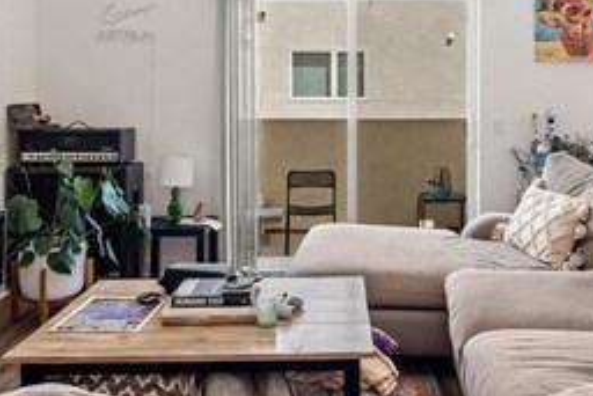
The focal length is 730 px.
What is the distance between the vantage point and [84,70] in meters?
5.14

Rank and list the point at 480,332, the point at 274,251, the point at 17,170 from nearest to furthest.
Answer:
the point at 480,332 < the point at 17,170 < the point at 274,251

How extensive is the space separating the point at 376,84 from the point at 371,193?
791mm

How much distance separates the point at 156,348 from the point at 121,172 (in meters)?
2.52

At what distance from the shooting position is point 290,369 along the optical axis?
2292mm

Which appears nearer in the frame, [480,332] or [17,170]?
[480,332]

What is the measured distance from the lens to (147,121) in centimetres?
517

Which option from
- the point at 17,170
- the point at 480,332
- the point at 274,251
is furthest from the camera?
the point at 274,251

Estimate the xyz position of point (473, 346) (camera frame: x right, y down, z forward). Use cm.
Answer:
(60, 48, 250)

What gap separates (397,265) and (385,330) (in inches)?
11.1

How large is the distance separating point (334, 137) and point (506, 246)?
194 centimetres

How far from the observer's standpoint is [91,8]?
5062 millimetres

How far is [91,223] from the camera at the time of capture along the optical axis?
179 inches

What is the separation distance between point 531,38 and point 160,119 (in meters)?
2.65

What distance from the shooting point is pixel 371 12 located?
5.09 metres

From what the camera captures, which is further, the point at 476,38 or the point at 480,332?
the point at 476,38

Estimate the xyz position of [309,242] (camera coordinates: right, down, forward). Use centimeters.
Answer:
(8, 21, 380)

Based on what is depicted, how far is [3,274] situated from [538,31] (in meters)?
3.60

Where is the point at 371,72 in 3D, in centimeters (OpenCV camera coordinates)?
(55, -91, 517)

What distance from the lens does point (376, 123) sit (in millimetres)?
5250

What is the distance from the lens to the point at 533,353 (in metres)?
2.28

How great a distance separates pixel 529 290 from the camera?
286cm

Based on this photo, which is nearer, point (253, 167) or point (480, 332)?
point (480, 332)
